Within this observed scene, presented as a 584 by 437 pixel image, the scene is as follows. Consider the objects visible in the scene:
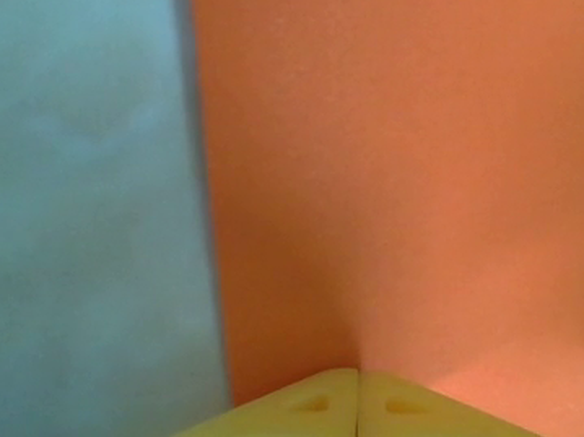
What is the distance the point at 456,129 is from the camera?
0.083 meters

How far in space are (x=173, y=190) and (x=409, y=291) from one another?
0.036m

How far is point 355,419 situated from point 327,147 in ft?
0.107

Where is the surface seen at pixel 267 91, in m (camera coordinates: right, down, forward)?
(-0.003, -0.015, 0.074)

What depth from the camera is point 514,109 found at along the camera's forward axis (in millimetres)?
85

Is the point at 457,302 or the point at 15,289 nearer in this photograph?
the point at 15,289

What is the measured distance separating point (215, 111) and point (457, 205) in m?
0.037

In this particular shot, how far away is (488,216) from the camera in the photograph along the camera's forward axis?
9.0 centimetres

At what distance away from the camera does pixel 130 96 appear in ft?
0.224

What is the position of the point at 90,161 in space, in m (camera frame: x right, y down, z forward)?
(-0.021, -0.006, 0.070)

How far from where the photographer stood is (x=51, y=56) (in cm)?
6.4

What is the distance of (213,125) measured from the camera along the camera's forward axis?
73 mm

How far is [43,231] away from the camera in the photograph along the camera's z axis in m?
0.071

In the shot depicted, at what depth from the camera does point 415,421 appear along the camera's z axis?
0.248 ft

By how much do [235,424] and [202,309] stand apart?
14 millimetres

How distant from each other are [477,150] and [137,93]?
0.148 feet

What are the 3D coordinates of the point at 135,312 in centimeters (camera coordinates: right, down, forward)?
(-1.8, 1.1, 7.8)

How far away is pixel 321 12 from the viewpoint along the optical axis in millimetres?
72

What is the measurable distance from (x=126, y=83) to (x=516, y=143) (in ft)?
0.173

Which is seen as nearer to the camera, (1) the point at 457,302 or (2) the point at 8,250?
(2) the point at 8,250
